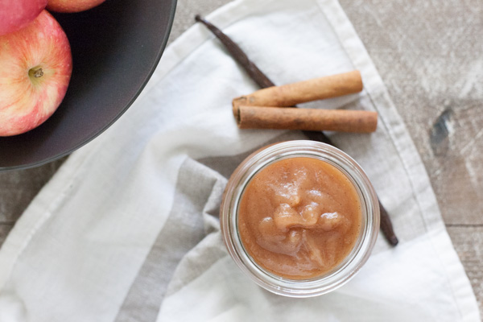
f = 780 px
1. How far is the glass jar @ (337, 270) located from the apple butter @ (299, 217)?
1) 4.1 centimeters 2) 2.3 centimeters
1
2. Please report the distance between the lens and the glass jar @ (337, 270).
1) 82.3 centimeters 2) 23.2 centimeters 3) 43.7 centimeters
3
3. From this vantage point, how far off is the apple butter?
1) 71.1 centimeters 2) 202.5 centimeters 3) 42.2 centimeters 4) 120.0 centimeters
3
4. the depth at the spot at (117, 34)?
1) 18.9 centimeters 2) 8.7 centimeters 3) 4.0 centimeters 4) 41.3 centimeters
4
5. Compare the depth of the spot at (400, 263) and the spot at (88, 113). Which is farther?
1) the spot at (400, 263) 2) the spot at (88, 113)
1
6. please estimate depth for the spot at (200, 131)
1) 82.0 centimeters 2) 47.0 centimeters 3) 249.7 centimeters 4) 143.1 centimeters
2
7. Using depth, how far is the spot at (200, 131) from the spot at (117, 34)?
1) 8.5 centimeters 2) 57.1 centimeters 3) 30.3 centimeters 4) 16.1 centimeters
1
